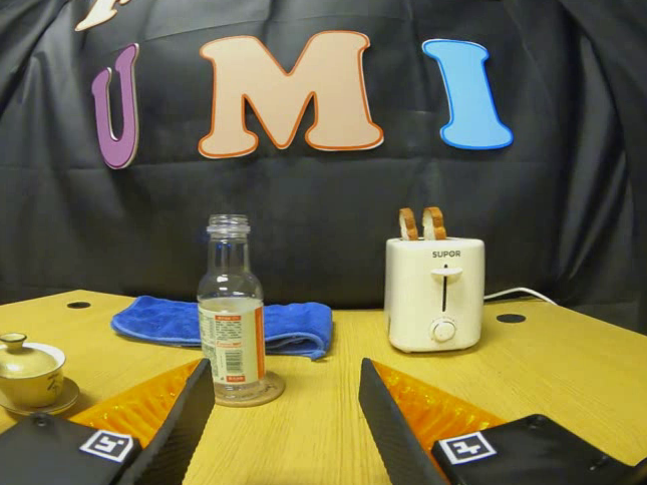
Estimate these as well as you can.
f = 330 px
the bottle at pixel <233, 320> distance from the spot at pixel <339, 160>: 423 millimetres.
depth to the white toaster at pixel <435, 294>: 363 millimetres.
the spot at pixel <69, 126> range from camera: 637 millimetres.
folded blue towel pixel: <175, 324>
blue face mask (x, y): No blue face mask visible.
